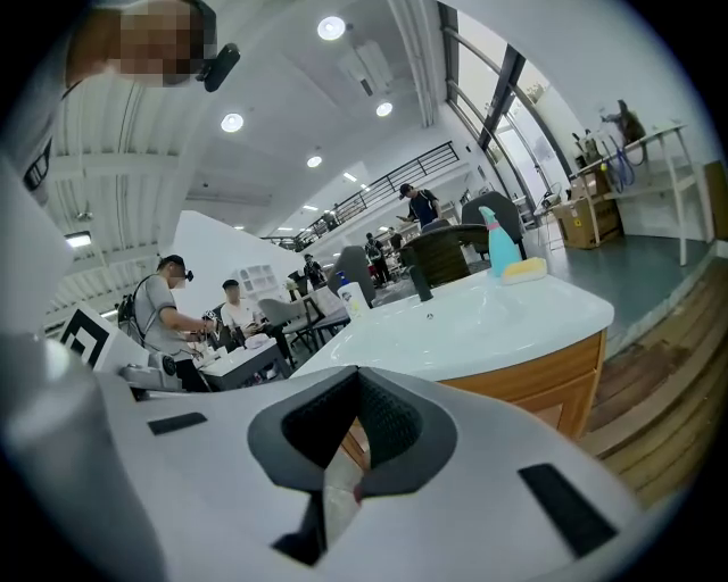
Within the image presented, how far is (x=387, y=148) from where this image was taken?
5304 mm

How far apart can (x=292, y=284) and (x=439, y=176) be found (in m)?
5.619

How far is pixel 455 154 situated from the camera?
4.510 meters

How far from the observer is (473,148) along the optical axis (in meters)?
3.562

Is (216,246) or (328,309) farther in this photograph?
(216,246)

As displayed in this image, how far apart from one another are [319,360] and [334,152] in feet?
23.371

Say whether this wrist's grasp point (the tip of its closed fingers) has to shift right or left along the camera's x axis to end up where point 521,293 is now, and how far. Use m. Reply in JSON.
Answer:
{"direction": "right", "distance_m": 0.328}

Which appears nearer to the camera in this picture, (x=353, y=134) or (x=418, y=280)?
(x=418, y=280)

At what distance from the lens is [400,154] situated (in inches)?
206.06

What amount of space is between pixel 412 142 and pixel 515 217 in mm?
6153

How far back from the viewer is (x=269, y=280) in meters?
4.099

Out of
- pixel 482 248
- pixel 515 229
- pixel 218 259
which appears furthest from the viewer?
pixel 218 259

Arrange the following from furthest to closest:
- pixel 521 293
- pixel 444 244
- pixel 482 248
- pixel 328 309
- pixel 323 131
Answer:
pixel 323 131, pixel 328 309, pixel 482 248, pixel 444 244, pixel 521 293

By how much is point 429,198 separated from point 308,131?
15.632 feet

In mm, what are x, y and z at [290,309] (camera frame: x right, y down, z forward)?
(-627, 213, 1443)

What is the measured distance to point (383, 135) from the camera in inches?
201.06

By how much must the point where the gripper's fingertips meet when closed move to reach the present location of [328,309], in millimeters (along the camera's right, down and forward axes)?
(-313, 177, 1497)

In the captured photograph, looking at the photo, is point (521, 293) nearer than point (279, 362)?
Yes

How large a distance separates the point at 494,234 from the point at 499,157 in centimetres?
496.3

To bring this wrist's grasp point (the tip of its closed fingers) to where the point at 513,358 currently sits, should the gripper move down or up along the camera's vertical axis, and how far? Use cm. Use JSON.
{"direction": "down", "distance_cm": 3.9}

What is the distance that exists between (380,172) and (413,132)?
191.2 centimetres

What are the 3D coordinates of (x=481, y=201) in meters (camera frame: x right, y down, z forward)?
(0.859, -0.601, 1.012)

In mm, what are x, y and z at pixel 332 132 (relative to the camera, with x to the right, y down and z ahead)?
(-952, -5034, 4487)

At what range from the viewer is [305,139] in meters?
4.345

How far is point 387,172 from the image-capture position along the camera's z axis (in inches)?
223.02

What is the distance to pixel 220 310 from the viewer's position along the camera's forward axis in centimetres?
191.9

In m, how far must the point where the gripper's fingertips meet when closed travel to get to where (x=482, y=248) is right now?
1.473
